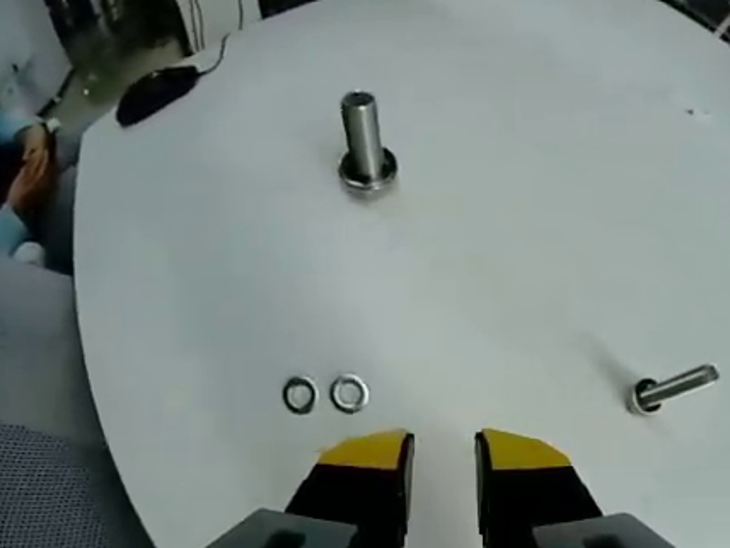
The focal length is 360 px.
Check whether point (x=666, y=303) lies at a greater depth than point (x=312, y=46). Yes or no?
No
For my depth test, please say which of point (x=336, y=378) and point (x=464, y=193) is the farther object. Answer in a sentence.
It's point (x=464, y=193).
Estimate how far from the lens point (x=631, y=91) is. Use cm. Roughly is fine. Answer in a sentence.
It's 26 cm away.
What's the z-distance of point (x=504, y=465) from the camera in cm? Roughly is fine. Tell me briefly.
Somewhere near 8 cm.
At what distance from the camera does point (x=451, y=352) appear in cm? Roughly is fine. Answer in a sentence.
The camera is 17 cm from point (x=451, y=352).
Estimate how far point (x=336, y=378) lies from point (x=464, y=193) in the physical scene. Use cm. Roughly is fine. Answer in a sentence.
They're about 13 cm apart.
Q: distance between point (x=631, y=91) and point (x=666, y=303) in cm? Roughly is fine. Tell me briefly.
Roughly 25 cm in a straight line.
